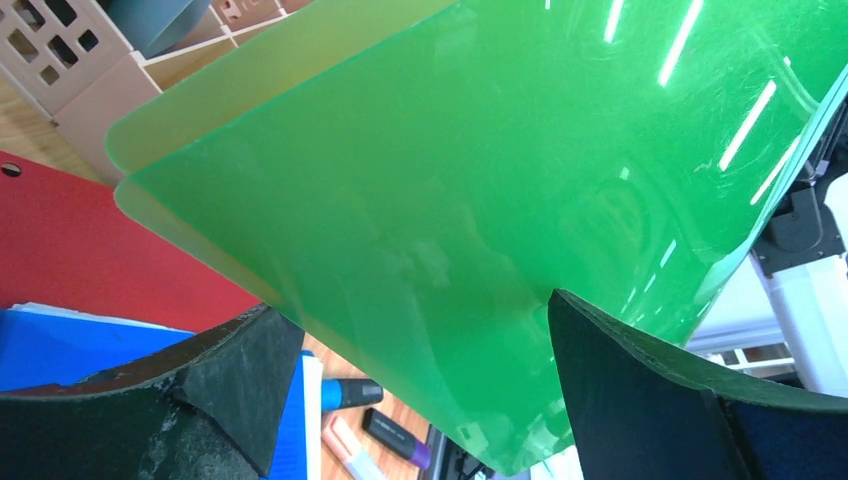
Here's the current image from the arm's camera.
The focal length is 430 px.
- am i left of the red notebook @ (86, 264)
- No.
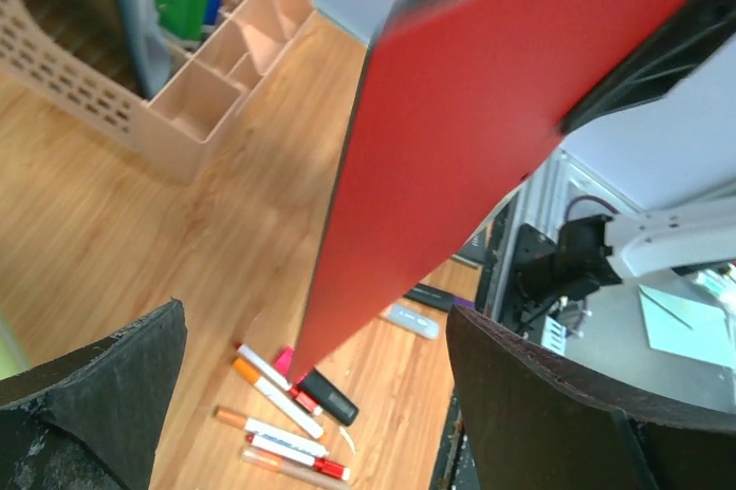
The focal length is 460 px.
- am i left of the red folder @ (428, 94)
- Yes.
